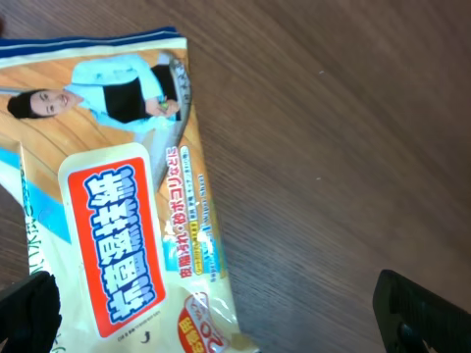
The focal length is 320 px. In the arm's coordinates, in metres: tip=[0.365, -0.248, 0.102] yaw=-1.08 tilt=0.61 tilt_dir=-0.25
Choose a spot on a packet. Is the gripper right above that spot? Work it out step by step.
Packet: at (69, 112)
Going straight down, the gripper lands at: (148, 235)
Offset right in the image ≈ -0.039 m
Offset up in the image ≈ 0.061 m
Image right, in the arm's axes = (cos(yaw), sin(yaw)) = (cos(-1.08), sin(-1.08)) = (0.471, -0.882)
Image up, in the arm's axes = (-sin(yaw), cos(yaw)) = (0.882, 0.471)
Move = offset right × image right + offset up × image up = -0.039 × (0.471, -0.882) + 0.061 × (0.882, 0.471) = (0.035, 0.063) m
Target = tip + move = (0.365, -0.248) + (0.035, 0.063) = (0.400, -0.185) m
Distance to move = √(0.035² + 0.063²) = 0.072 m
Lined up (within 0.02 m)? 0.072 ≥ 0.02, so no
